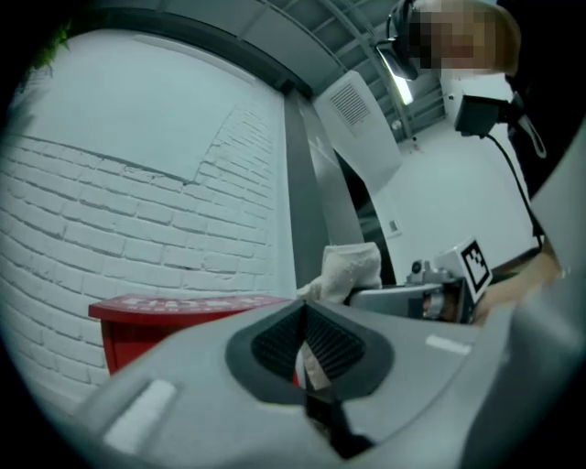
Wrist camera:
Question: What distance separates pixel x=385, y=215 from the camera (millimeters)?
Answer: 2546 millimeters

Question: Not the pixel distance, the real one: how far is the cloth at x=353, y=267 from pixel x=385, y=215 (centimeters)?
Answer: 304.4 centimeters

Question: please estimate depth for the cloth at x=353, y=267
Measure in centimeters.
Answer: 11.2 centimeters

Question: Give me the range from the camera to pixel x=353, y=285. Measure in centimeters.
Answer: 11.7 centimeters

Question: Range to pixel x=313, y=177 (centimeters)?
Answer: 62.4 centimeters

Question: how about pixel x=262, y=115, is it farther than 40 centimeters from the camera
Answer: yes

